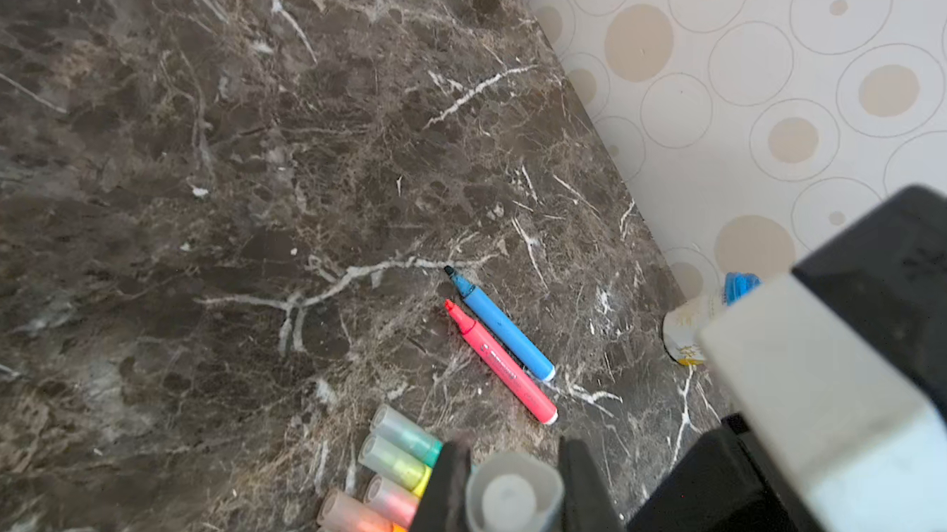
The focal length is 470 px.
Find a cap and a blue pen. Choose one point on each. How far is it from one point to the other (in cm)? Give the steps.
Cap: at (392, 423), depth: about 26.7 cm
Blue pen: at (510, 335), depth: about 36.4 cm
Difference in the image plane: about 6.9 cm
Depth difference = 36.4 - 26.7 = 9.7 cm
Straight-line distance = sqrt(difference in the image plane^2 + depth difference^2) = sqrt(6.9^2 + 9.7^2) = 11.9 cm
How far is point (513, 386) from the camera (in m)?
0.352
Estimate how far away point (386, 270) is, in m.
0.322
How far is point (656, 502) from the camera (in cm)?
13.3
